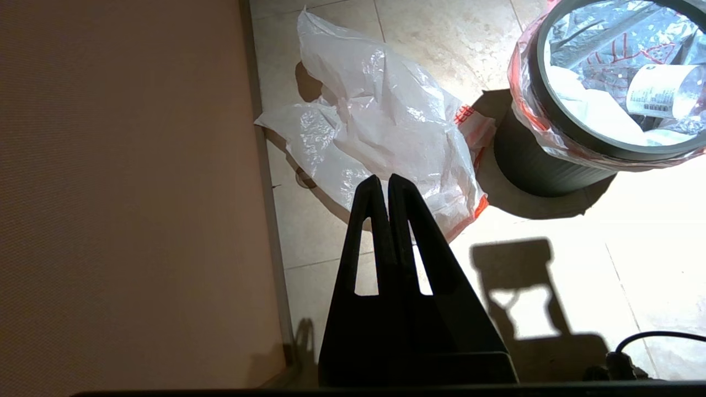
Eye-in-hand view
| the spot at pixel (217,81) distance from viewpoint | 55.3 cm |
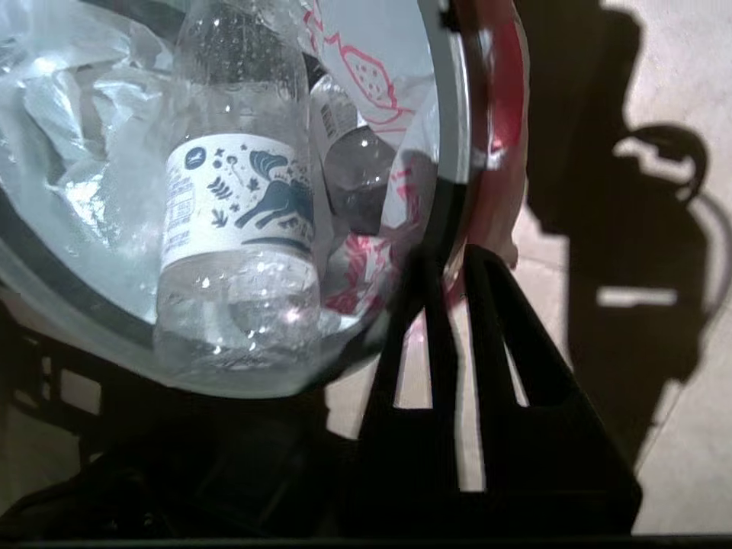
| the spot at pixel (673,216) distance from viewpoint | 39.3 cm |
